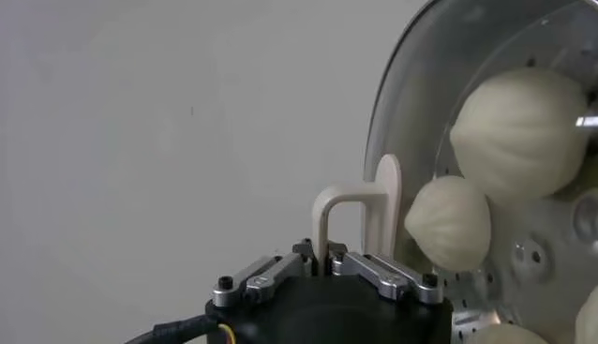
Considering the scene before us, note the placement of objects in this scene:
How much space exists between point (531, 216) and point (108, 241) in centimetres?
59.1

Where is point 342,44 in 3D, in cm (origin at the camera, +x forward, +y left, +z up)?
(48.1, -6.8, 19.9)

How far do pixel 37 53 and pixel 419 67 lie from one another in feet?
1.92

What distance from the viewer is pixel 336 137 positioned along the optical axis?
1.641 ft

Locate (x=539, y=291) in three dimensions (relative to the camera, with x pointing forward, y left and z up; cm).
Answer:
(18.8, -15.0, -7.4)

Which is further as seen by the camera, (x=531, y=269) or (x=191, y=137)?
(x=191, y=137)

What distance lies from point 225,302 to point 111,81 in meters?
0.48

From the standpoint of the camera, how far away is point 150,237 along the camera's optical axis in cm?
52.4

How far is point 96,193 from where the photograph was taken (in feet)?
1.71

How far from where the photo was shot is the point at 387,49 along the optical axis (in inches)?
18.97

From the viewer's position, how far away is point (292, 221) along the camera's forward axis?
1.693ft

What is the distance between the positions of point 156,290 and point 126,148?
9.77 inches

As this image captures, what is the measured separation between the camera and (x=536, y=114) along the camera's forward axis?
0.15m

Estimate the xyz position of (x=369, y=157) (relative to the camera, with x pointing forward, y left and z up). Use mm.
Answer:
(309, -71, 14)

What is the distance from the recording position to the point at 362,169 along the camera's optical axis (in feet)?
1.66

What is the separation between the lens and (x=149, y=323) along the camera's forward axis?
54.1cm

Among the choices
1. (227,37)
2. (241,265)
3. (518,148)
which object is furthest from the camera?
(241,265)

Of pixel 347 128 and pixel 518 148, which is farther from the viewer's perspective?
pixel 347 128

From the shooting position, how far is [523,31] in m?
0.19

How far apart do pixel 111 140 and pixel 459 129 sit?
20.61 inches

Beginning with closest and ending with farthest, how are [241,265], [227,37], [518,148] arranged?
[518,148] → [227,37] → [241,265]

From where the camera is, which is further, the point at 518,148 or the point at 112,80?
the point at 112,80

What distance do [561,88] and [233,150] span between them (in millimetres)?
423
